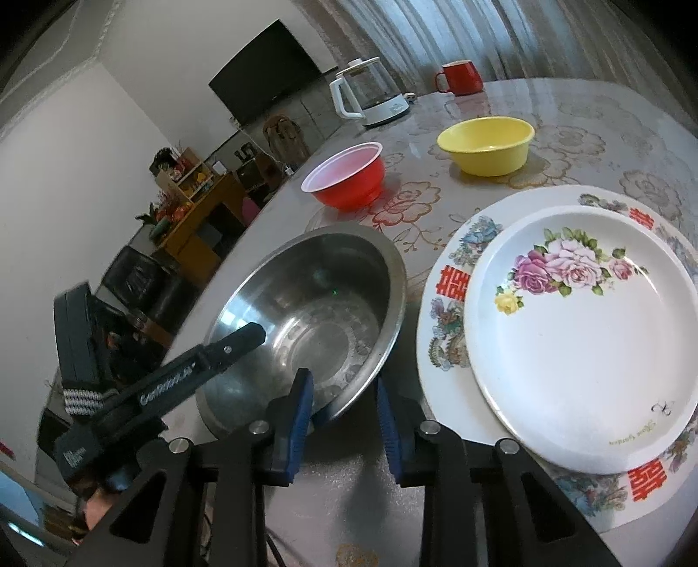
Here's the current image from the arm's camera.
<question>Which one is less deep in the scene, pixel (219,178) or pixel (553,402)?</question>
<answer>pixel (553,402)</answer>
<question>Which one is less deep in the scene, pixel (317,511) or pixel (308,226)?</question>
<answer>pixel (317,511)</answer>
<question>Which one is less deep in the scene, pixel (265,369) or pixel (153,298)?</question>
<answer>pixel (265,369)</answer>
<question>Quick one: depth of pixel (115,296)? (in centimetres)</question>
<answer>202.1 cm</answer>
<question>Estimate the real-world distance between pixel (265,369) and pixel (153,298). (in centimetres)</question>
<answer>276.1 cm</answer>
<question>For the log: distance between pixel (553,402) and pixel (317,511)? (in centimetres)</question>
<answer>14.6 cm</answer>
